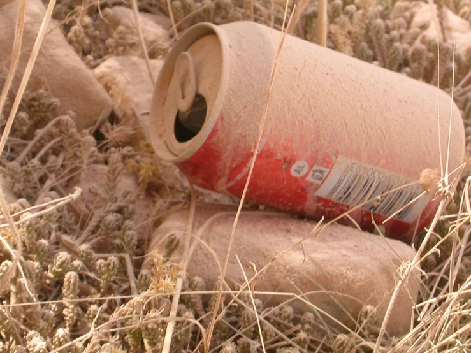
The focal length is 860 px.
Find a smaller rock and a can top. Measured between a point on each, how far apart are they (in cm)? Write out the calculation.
Smaller rock: at (301, 267), depth: about 29.7 cm
Can top: at (188, 93), depth: about 31.1 cm
Gap across the image: about 7.4 cm
Depth gap = 31.1 - 29.7 = 1.4 cm
Straight-line distance = sqrt(gap across the image^2 + depth gap^2) = sqrt(7.4^2 + 1.4^2) = 7.5 cm
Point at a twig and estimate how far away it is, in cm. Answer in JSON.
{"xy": [253, 305], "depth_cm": 26.0}
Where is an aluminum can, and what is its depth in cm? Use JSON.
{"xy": [303, 126], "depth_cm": 30.0}
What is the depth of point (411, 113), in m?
0.319
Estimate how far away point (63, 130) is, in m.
0.348
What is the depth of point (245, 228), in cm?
31.5
